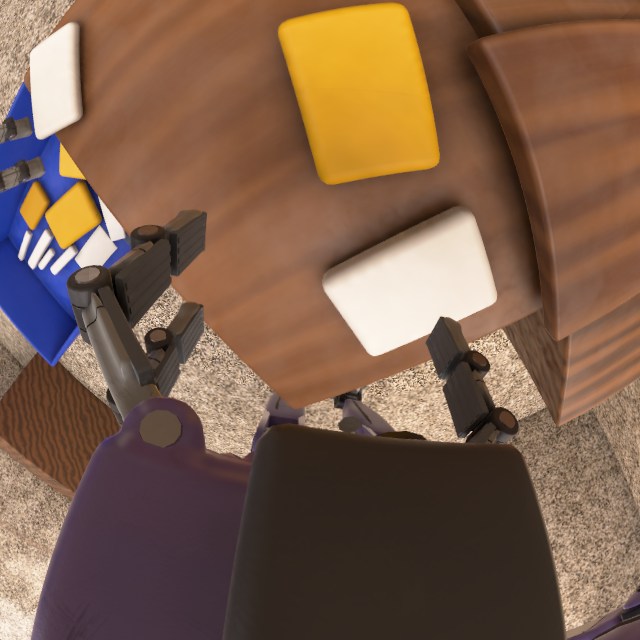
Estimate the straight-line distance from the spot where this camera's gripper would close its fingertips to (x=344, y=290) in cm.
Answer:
8.9

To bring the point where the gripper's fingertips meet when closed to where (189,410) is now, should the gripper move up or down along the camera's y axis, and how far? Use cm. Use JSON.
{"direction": "down", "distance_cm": 2.5}

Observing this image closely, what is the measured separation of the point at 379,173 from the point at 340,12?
0.395ft

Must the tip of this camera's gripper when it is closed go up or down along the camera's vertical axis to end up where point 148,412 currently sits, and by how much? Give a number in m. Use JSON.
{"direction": "down", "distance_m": 0.025}

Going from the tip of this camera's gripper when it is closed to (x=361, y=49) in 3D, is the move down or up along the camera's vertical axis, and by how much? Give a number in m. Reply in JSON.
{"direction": "up", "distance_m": 0.162}

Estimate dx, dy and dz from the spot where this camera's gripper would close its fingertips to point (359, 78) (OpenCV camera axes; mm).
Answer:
(24, -145, -11)

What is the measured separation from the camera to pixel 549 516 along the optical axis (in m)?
0.724

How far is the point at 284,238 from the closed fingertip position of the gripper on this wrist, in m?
0.113

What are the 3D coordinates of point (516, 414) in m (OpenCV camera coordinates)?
(0.887, 0.427, 1.084)

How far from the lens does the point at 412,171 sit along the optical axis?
0.667 feet

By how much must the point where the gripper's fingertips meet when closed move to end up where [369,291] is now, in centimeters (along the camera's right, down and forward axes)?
(3.9, -1.5, 8.5)

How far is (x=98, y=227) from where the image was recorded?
634 millimetres

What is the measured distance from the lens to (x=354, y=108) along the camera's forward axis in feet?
0.511

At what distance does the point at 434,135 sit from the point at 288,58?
11.1 centimetres

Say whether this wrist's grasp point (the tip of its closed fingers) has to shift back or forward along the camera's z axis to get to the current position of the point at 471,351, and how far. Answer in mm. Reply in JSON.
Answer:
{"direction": "back", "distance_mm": 22}

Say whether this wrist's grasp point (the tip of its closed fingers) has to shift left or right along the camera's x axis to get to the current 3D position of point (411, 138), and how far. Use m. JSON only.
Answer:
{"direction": "right", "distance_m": 0.060}

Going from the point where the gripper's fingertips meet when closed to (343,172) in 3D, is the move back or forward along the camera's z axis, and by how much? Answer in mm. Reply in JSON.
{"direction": "forward", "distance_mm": 29}

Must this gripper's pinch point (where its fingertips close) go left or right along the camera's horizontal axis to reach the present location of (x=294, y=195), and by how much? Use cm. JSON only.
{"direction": "left", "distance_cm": 2.2}

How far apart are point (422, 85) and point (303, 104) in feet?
0.263

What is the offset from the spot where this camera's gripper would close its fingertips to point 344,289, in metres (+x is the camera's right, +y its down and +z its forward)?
(0.018, -0.016, 0.085)
